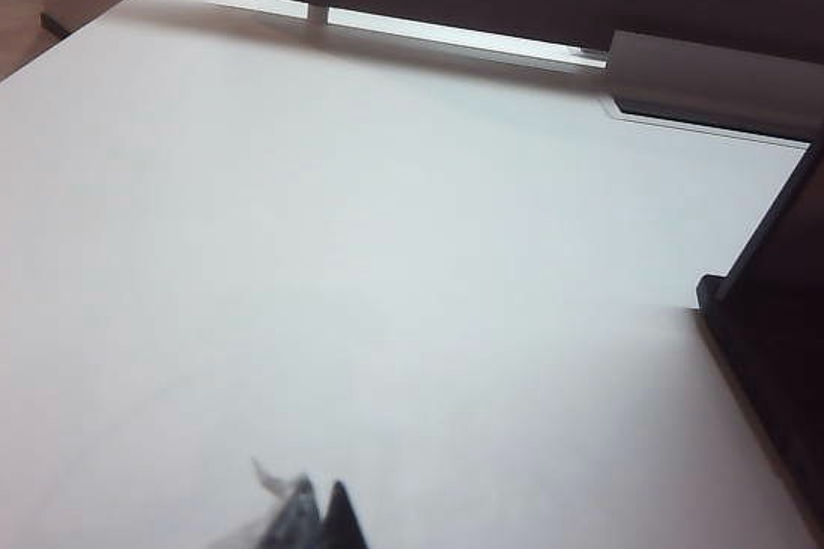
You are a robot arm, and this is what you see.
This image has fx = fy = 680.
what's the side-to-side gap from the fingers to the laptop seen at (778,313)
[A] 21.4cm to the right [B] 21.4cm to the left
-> A
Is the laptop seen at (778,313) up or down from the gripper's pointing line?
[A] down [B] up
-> A
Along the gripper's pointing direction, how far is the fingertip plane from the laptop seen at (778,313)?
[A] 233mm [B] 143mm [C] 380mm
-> A
